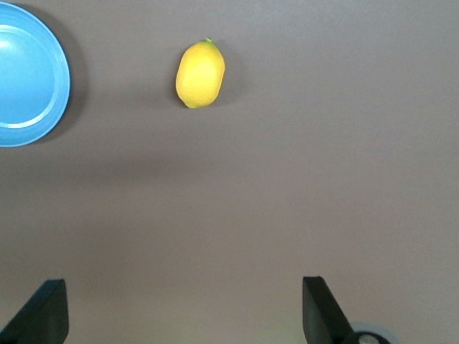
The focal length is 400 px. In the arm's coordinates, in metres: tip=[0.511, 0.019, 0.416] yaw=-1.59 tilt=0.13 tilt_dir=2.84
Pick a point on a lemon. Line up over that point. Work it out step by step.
Lemon: at (202, 69)
Going straight down, the gripper lands at: (212, 107)
Error right in the picture ≈ -0.011 m
Error up in the picture ≈ 0.059 m
Picture right, in the arm's axes = (cos(yaw), sin(yaw)) = (cos(-1.59), sin(-1.59)) = (-0.019, -1.000)
Picture up, in the arm's axes = (-sin(yaw), cos(yaw)) = (1.000, -0.019)
Move = error right × picture right + error up × picture up = -0.011 × (-0.019, -1.000) + 0.059 × (1.000, -0.019) = (0.059, 0.010) m
Target = tip + move = (0.511, 0.019) + (0.059, 0.010) = (0.570, 0.029) m
Distance to move = √(0.059² + 0.010²) = 0.060 m
Lined up to begin with (within 0.02 m)? 0.060 ≥ 0.02, so no
